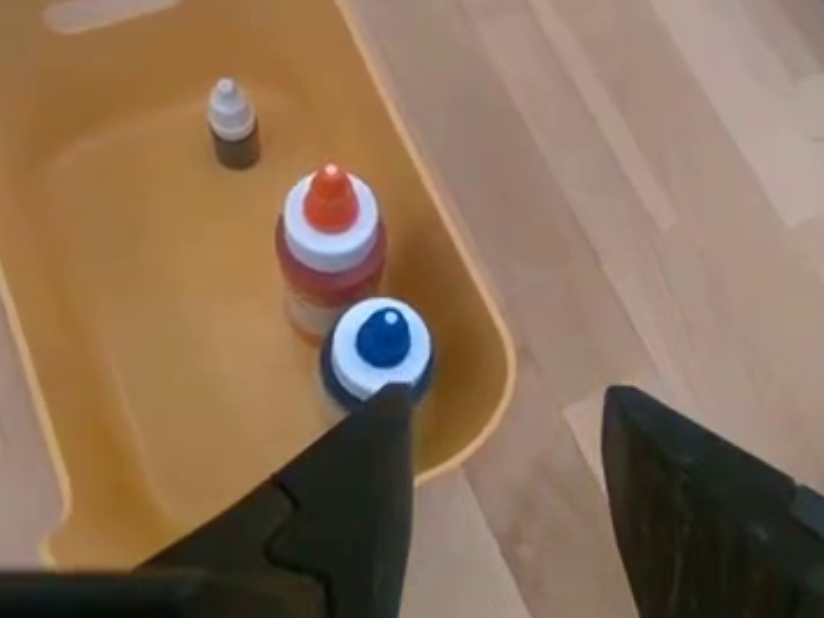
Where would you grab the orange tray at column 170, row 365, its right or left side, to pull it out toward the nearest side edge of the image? left
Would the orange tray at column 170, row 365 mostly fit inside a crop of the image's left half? yes
